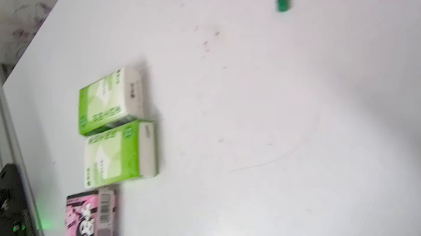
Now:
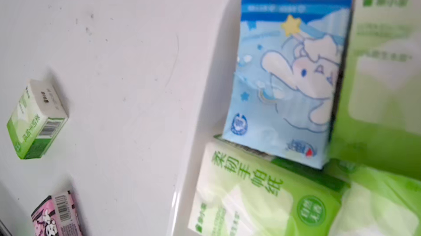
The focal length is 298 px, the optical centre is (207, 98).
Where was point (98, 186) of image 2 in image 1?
[151, 208]
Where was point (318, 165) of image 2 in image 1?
out of view
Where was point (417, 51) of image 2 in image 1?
out of view
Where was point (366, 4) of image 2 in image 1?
out of view
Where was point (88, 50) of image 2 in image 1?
[198, 65]
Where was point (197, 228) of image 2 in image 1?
out of view
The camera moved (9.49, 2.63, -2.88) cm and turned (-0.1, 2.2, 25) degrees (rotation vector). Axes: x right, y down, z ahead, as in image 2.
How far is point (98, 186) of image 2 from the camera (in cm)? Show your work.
Same point in image 1: (151, 208)
Lens distortion: small, but non-square pixels can throw off triangulation
Depth by eye ≈ 30.6 cm
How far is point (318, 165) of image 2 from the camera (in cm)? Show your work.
Same point in image 1: out of view, so can't triangulate
Depth by eye ≈ 13.1 cm
